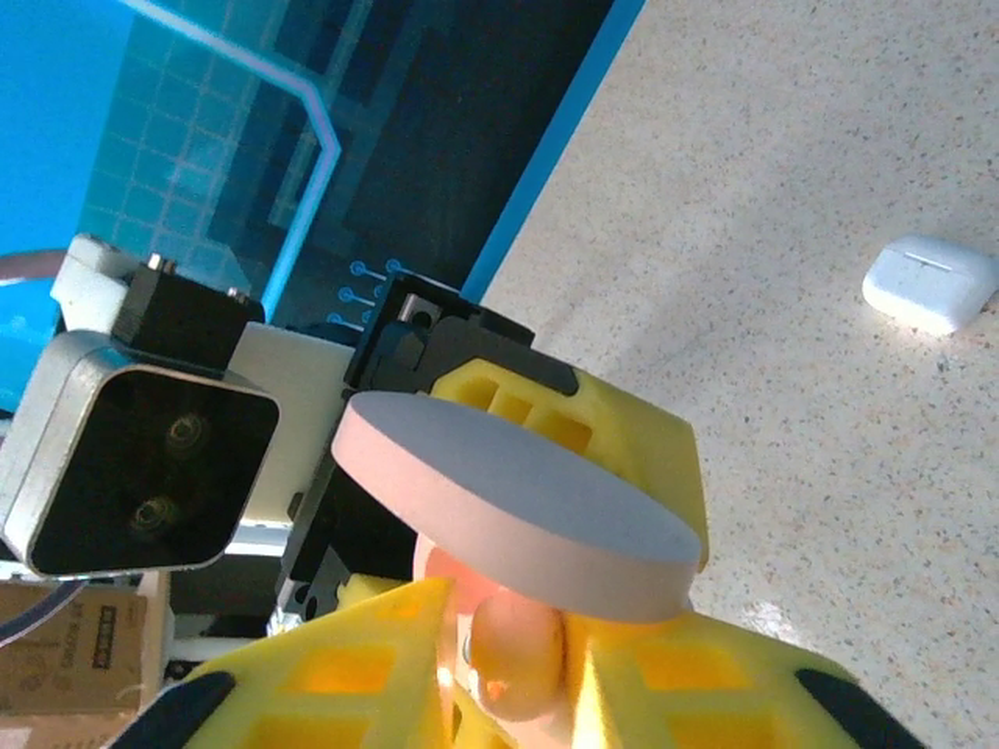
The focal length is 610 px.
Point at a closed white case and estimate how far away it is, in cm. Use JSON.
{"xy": [932, 281], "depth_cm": 31.5}
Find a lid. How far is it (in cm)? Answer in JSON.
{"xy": [515, 500], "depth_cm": 7.4}
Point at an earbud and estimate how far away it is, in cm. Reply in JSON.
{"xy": [519, 646], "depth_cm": 8.1}
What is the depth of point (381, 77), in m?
0.64
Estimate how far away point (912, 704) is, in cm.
29.4
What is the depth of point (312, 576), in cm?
15.2
